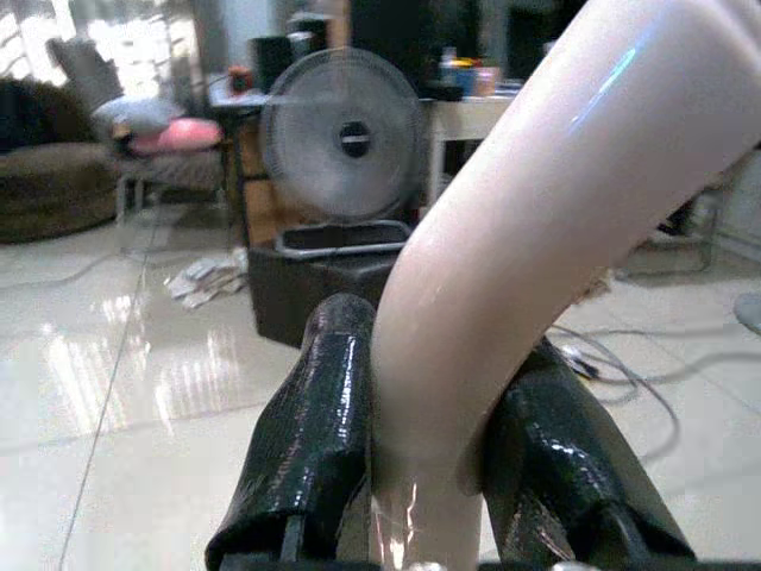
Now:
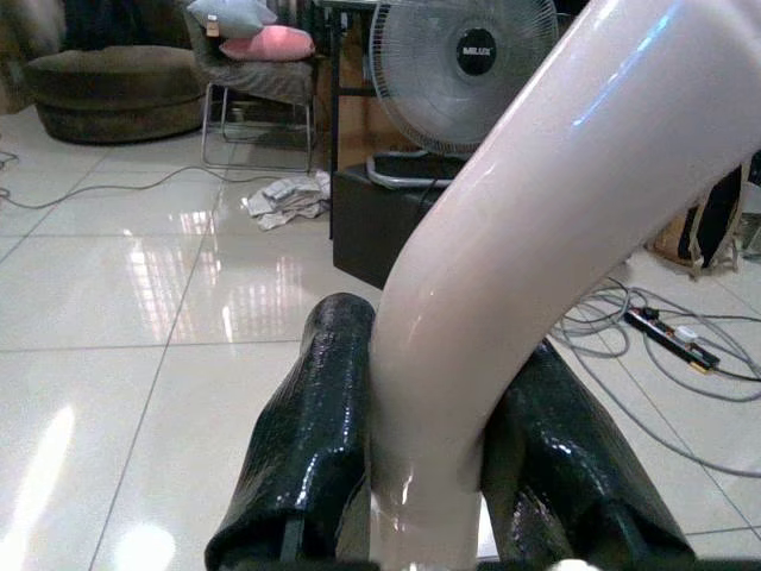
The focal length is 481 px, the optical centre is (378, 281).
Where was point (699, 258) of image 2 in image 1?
hidden
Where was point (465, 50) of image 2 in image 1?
[346, 138]
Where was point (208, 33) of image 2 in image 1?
[116, 134]
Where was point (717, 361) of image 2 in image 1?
[597, 370]
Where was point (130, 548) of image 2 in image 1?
out of view
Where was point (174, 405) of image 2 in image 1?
[109, 489]
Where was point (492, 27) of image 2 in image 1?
[367, 119]
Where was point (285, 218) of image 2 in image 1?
[208, 295]
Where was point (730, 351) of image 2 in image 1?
[607, 361]
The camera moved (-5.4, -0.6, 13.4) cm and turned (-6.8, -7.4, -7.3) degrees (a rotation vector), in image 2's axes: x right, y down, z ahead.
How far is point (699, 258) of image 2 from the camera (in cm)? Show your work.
In image 1: hidden, so can't triangulate
Estimated depth ≈ 137.8 cm
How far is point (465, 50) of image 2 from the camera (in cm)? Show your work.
In image 1: (346, 138)
Lens distortion: small
Without the rotation = (346, 138) rotated by (6.8, 7.4, 7.3) degrees = (431, 74)
Disparity in x = 431 − 465 = -34 px
Pixels from centre = 431 − 378 = 53 px
Depth = (focal length × move right − pixels from centre × move ahead) / disparity = (481 × (-5.4) − 53 × 13.4) / (-34) = (-2597.4 − 710.2) / (-34) = -3307.6 / (-34) = 97.3 cm
